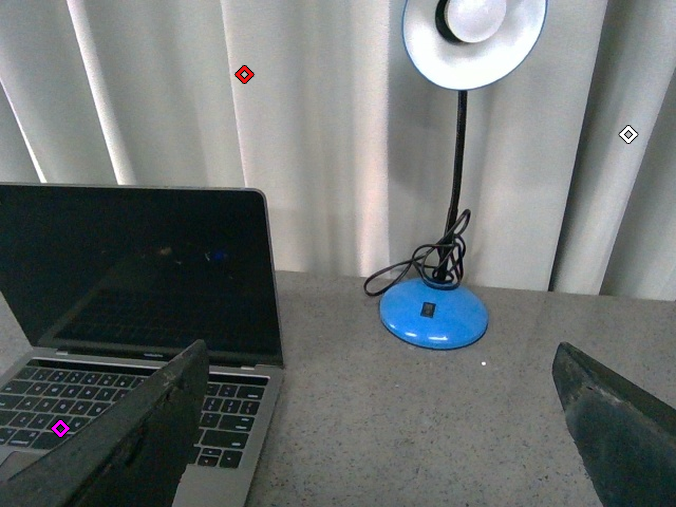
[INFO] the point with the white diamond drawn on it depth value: 479 mm
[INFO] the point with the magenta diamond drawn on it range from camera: 396 mm
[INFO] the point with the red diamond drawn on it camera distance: 508 mm
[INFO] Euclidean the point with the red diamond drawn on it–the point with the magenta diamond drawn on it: 429 mm
